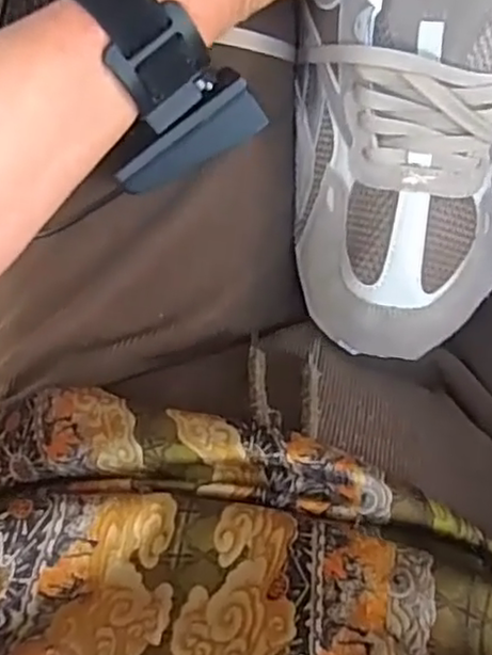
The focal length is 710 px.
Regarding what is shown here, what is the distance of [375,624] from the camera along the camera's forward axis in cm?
22.2

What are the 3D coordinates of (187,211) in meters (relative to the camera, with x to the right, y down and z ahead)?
(-0.028, -0.056, 0.336)

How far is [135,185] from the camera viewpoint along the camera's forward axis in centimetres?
30.7

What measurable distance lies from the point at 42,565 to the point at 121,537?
0.025 m

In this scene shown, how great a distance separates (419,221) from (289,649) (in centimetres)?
18.9

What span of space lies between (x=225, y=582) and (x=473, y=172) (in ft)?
0.680

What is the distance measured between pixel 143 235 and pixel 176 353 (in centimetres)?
5.9

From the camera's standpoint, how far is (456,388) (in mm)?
354

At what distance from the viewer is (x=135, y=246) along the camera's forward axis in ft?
1.103

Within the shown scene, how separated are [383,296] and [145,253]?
0.374ft

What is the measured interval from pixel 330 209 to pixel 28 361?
162mm

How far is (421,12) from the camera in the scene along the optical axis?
0.956 feet

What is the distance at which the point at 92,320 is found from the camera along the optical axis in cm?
34.2

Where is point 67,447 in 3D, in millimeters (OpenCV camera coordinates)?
(-70, 47, 294)

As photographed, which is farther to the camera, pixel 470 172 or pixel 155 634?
pixel 470 172

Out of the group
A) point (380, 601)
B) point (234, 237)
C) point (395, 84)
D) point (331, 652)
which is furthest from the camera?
point (234, 237)

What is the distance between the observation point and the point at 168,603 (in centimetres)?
22.8

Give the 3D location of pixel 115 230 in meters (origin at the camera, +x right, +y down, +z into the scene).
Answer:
(-0.061, -0.046, 0.334)

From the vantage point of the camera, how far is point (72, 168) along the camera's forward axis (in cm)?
26.6

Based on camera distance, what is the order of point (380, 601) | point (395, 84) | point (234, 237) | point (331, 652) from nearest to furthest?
point (331, 652)
point (380, 601)
point (395, 84)
point (234, 237)

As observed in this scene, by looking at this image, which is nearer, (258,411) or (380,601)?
(380,601)

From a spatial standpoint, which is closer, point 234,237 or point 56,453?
point 56,453

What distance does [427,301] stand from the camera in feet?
1.067
